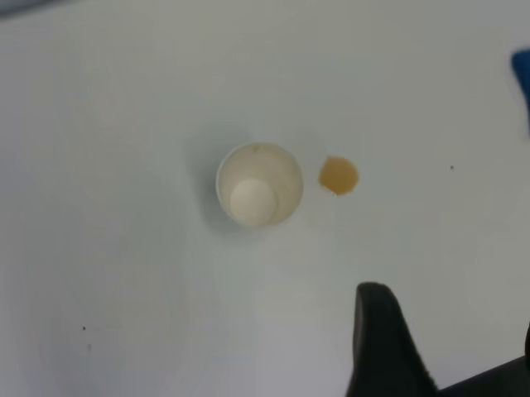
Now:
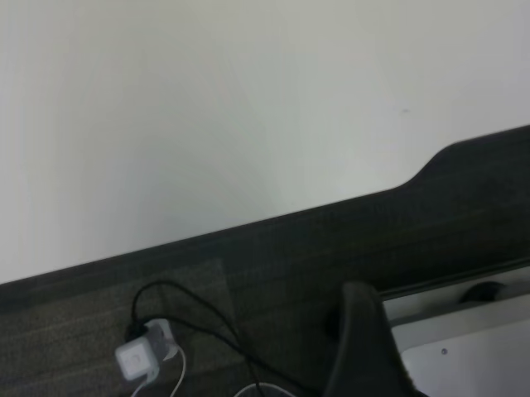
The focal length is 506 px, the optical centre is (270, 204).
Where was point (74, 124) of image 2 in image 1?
out of view
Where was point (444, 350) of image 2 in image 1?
out of view
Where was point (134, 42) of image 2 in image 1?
[86, 384]
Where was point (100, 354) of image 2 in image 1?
out of view
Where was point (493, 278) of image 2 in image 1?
out of view
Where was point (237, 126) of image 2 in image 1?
out of view
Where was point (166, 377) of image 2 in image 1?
out of view
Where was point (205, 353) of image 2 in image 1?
out of view
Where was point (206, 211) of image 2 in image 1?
out of view
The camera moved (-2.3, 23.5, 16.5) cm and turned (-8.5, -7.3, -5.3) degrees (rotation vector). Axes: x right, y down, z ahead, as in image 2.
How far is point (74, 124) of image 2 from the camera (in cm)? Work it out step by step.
Match in image 1: out of view, so can't triangulate
Depth by eye ≈ 43.7 cm
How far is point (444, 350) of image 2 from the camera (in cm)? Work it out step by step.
Match in image 1: out of view, so can't triangulate
Depth by eye ≈ 81.2 cm
